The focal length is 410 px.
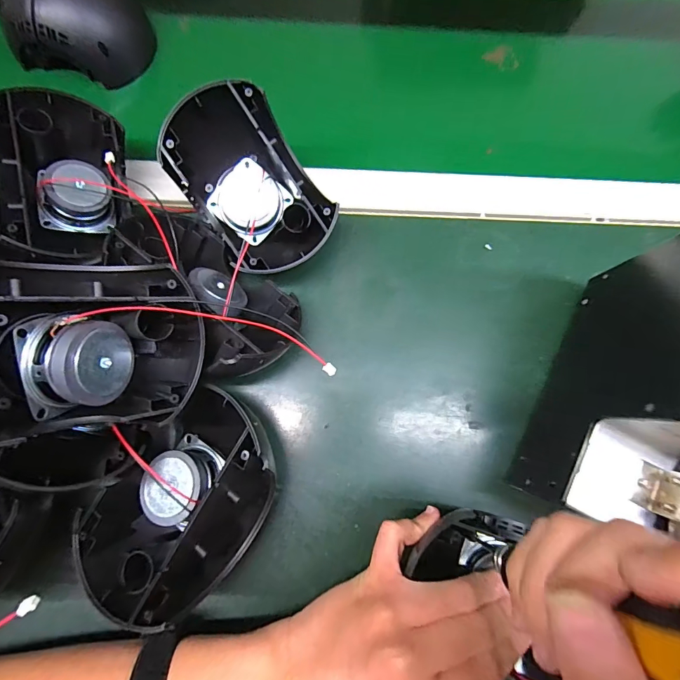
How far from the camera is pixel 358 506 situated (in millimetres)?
306

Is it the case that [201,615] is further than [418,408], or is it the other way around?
[418,408]

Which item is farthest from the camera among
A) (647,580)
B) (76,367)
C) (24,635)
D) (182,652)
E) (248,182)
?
(248,182)

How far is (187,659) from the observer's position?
0.785 feet

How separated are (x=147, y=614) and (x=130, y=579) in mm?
21

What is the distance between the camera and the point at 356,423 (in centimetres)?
32.0

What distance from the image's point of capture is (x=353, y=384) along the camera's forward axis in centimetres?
32.5

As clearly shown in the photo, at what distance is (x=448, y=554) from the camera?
0.840 ft

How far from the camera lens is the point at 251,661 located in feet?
0.764

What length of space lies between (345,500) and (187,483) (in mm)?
115

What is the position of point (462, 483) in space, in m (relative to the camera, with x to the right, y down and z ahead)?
(0.093, 0.108, 0.315)

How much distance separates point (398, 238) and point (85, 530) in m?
0.308

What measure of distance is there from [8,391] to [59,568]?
5.79 inches

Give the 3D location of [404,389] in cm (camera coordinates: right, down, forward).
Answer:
(5.2, 3.8, 32.6)

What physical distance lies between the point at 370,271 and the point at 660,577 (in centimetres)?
27.2

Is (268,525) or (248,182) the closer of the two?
(268,525)

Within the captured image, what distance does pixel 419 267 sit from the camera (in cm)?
34.9

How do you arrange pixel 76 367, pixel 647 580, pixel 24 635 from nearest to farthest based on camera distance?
pixel 647 580
pixel 76 367
pixel 24 635

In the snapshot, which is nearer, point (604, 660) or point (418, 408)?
point (604, 660)

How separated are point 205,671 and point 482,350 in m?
0.276

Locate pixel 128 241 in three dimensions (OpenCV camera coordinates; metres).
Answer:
(-0.131, -0.061, 0.246)

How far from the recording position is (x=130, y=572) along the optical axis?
0.768ft

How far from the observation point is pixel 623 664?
0.113 meters
